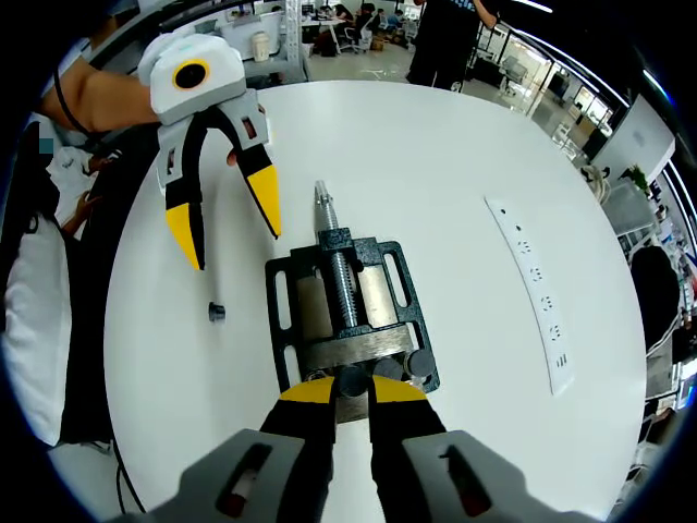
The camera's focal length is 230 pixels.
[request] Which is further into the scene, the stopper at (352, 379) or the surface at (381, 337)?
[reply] It's the surface at (381, 337).
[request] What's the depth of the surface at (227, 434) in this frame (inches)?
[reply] The depth is 5.9 in.
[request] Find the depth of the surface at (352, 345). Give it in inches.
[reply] 6.1 in.
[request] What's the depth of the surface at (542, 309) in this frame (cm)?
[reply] Somewhere near 22.0 cm.
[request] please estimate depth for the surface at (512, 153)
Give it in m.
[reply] The surface at (512, 153) sits about 0.367 m away.
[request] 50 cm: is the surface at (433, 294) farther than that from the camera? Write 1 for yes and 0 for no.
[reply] 0
